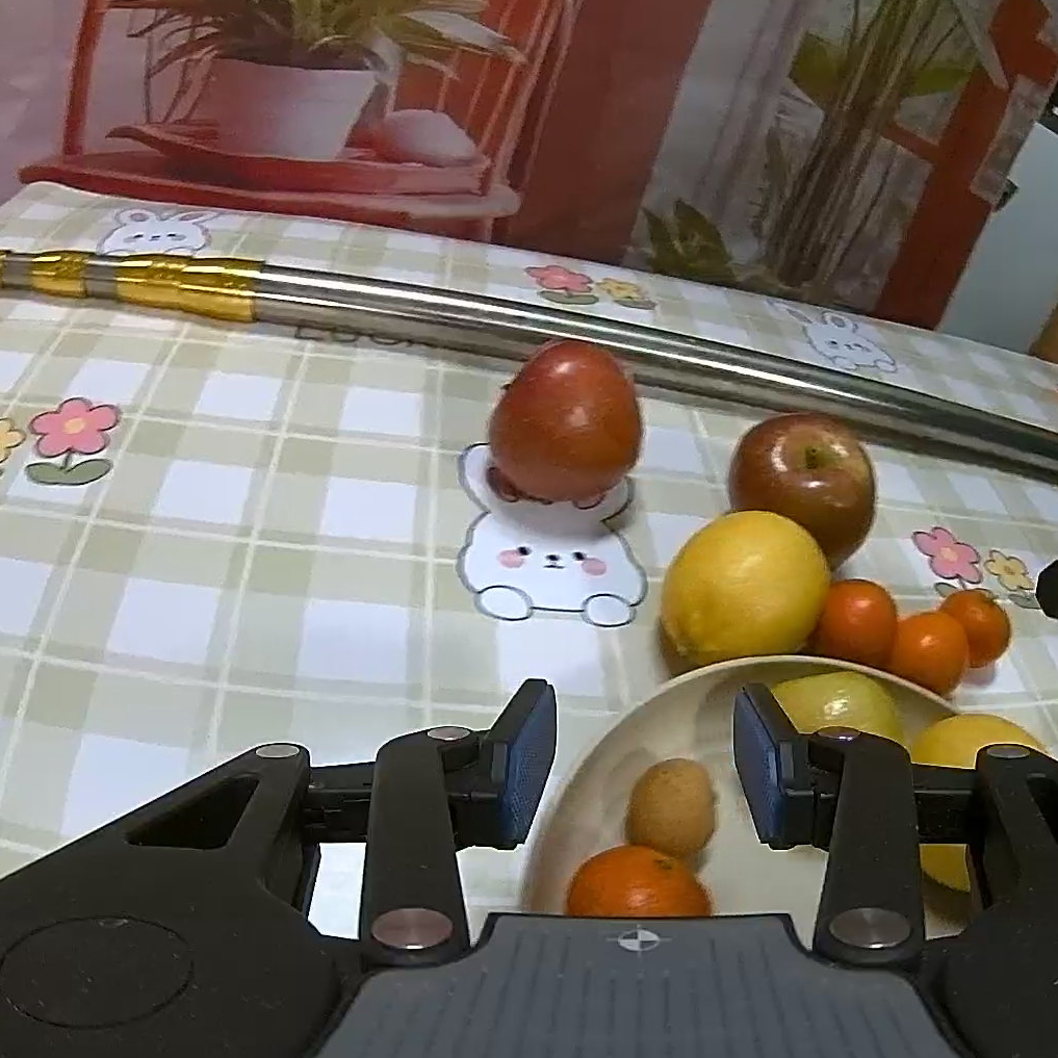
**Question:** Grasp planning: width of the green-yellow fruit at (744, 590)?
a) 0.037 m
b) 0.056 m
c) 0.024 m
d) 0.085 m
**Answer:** b

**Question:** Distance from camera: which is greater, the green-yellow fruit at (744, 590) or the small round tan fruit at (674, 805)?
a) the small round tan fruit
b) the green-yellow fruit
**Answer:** b

